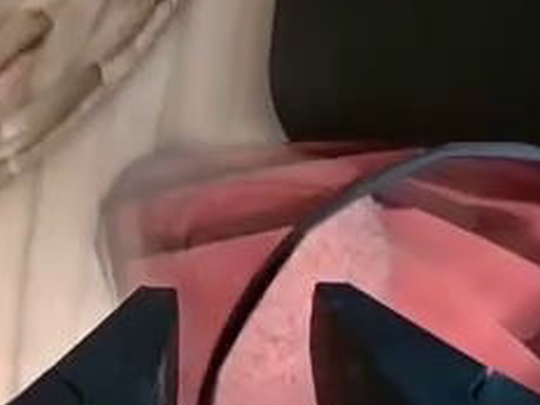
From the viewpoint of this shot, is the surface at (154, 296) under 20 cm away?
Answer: Yes
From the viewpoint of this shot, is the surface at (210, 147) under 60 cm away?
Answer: Yes
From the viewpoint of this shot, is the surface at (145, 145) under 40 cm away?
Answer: Yes
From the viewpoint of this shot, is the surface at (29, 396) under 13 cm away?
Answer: Yes
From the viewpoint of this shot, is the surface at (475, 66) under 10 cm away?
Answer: No
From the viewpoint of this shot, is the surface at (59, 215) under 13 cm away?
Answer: No
